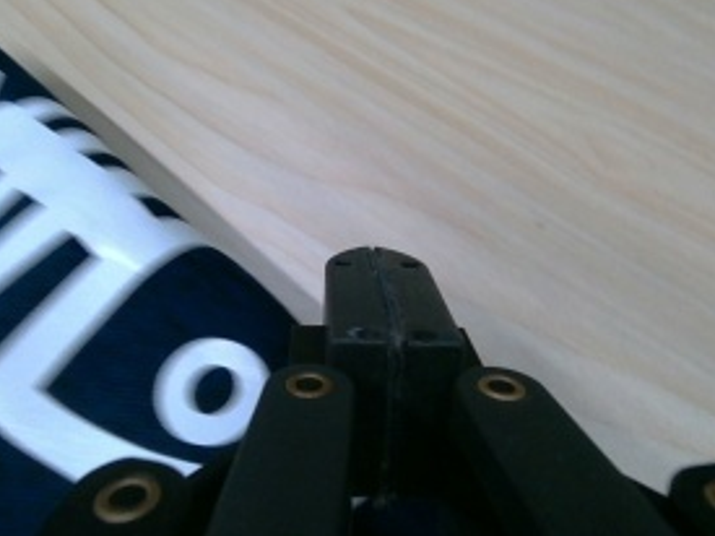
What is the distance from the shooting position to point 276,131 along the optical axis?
0.571ft

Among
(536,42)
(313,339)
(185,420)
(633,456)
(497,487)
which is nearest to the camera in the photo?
(497,487)

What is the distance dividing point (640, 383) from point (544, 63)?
103 millimetres

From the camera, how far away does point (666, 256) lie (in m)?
0.16

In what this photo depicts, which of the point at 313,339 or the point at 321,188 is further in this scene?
the point at 321,188

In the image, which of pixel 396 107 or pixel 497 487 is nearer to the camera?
pixel 497 487

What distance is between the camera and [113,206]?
151 millimetres

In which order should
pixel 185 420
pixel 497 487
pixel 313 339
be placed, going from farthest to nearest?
1. pixel 185 420
2. pixel 313 339
3. pixel 497 487

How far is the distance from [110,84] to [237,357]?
11.6cm

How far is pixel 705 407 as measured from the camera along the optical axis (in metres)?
0.14

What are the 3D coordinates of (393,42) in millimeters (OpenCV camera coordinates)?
(12, -75, 189)

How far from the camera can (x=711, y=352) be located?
146 millimetres

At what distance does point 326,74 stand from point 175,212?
2.64 inches

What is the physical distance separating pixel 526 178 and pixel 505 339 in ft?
0.16

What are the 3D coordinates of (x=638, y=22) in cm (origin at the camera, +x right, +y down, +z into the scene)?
(9.3, -8.2, 19.2)

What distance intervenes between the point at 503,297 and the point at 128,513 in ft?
0.38

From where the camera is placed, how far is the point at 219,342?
12.5cm

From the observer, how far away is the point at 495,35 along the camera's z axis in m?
0.19

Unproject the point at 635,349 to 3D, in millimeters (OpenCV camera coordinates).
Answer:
(69, 20, 146)

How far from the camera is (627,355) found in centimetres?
14.6

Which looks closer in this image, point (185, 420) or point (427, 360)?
point (427, 360)

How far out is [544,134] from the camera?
0.568ft
